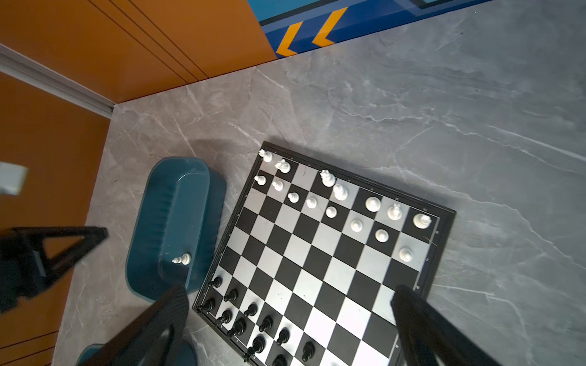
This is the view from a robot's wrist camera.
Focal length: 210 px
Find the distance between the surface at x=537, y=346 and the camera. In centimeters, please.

24.8 centimeters.

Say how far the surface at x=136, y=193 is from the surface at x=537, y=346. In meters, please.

0.746 meters.

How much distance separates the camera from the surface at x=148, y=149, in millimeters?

552 millimeters.

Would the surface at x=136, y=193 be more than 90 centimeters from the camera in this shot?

No.

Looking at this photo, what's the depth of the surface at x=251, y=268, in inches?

14.2 inches.

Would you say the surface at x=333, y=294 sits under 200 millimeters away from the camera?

No.

